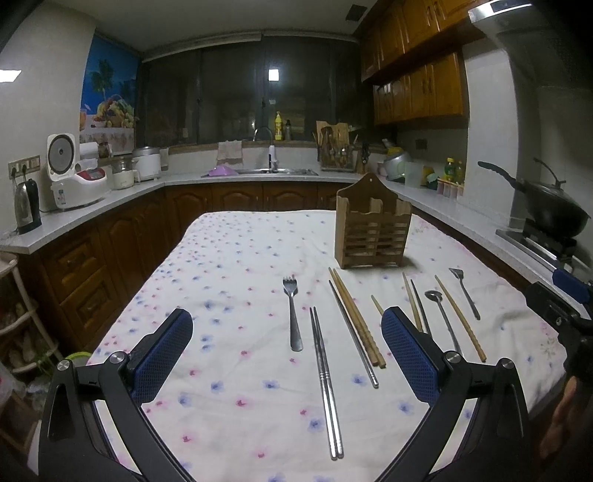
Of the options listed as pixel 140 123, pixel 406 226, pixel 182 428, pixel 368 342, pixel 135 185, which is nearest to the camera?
pixel 182 428

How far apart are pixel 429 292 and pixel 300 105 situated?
204.9cm

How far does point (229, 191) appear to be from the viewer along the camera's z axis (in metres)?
1.45

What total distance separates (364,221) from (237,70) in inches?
86.11

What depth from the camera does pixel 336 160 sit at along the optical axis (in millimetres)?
1742

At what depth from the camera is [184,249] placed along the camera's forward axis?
506mm

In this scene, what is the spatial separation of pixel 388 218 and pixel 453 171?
1.18 metres

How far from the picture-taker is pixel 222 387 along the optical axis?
0.20 metres

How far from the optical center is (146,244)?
1.23 meters

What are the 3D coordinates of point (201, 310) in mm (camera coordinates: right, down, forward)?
(-125, 100, 315)

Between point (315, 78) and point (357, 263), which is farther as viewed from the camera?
point (315, 78)

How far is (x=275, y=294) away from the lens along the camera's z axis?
0.36 metres

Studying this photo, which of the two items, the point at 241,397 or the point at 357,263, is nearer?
the point at 241,397

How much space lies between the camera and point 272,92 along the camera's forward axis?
1.81m

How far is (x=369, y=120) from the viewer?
1.88 metres

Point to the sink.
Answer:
(274, 172)

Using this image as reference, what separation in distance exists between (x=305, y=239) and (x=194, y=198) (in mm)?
1153

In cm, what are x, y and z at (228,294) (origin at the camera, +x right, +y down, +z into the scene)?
(-9.3, 8.2, 35.8)
